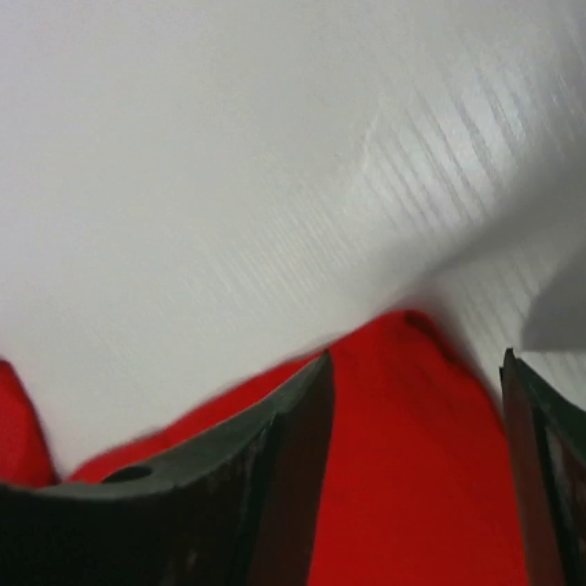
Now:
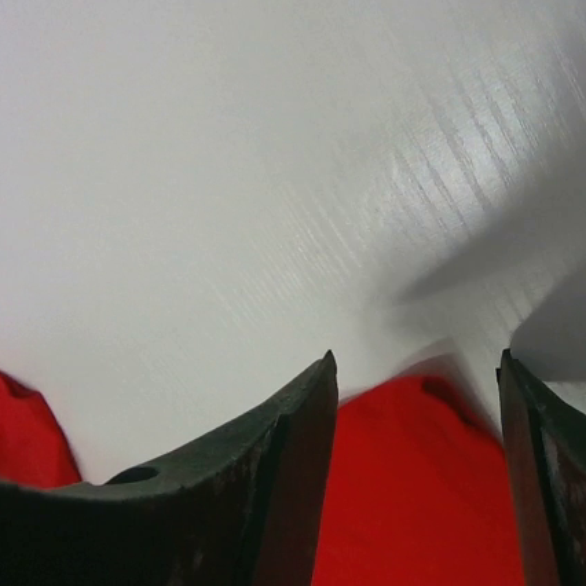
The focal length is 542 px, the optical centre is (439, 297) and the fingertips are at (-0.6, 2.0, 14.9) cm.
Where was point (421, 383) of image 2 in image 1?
[402, 317]
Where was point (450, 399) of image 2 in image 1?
[430, 332]
